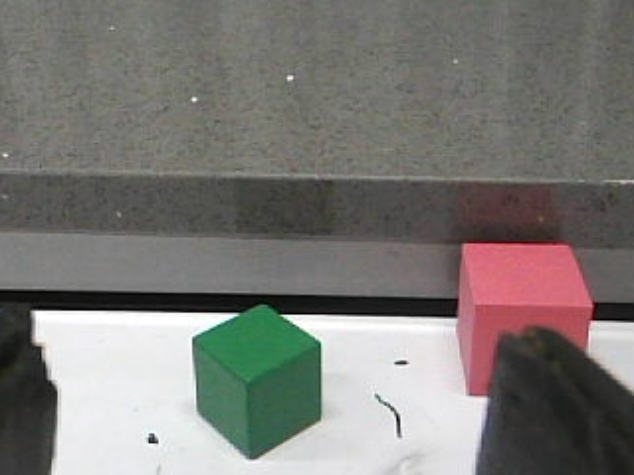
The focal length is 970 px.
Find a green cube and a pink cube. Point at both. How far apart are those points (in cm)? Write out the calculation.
Green cube: pixel (258, 382), depth ≈ 46.7 cm
Pink cube: pixel (518, 285), depth ≈ 51.0 cm
Offset across the image ≈ 14.1 cm
Depth offset = 51.0 − 46.7 = 4.3 cm
Straight-line distance = √(offset across the image² + depth offset²) = √(14.1² + 4.3²) = 14.7 cm
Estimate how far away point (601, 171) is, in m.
0.55
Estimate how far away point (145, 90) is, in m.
0.67
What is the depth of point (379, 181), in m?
0.55
